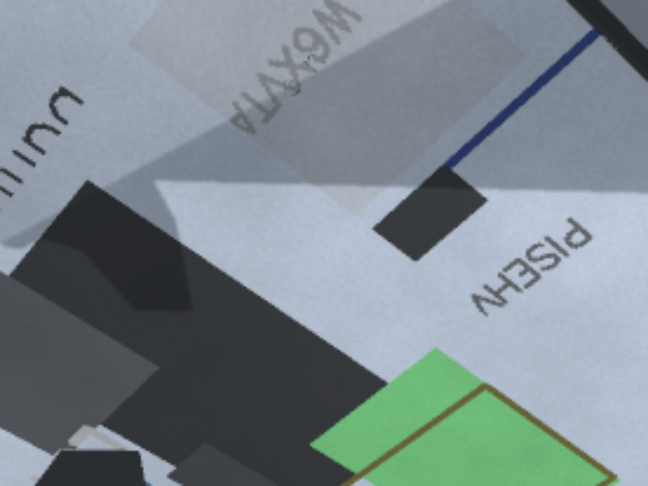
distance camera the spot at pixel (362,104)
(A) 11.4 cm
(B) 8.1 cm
(A) 11.4 cm
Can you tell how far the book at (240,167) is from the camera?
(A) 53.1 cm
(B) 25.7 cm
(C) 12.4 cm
(C) 12.4 cm
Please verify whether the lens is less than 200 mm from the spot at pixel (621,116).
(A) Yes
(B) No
(A) Yes
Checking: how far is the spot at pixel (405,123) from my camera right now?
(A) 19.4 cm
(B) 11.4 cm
(B) 11.4 cm
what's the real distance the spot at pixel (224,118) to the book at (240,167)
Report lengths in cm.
0.9 cm.
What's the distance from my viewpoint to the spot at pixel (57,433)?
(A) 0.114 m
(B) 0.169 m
(B) 0.169 m
